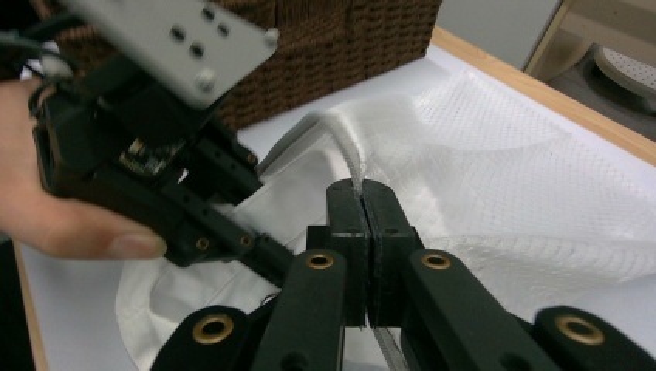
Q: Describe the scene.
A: Black gripper jaws in the foreground pinch the edge of a white, partly mesh fabric item lying on a white surface with a wooden edge. On the left, a hand holds another black gripper device with a metal plate on it. A brown woven basket stands behind them.
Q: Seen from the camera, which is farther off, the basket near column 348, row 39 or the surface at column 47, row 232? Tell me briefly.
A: Probably the basket near column 348, row 39.
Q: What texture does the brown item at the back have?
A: A woven, wicker-like texture
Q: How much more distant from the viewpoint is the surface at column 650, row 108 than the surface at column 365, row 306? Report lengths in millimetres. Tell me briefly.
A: 1357 millimeters behind.
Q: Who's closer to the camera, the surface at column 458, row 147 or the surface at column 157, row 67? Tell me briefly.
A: The closer one is the surface at column 157, row 67.
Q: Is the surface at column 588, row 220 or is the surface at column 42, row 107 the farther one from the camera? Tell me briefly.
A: My answer is the surface at column 588, row 220.
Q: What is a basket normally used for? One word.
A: Storage
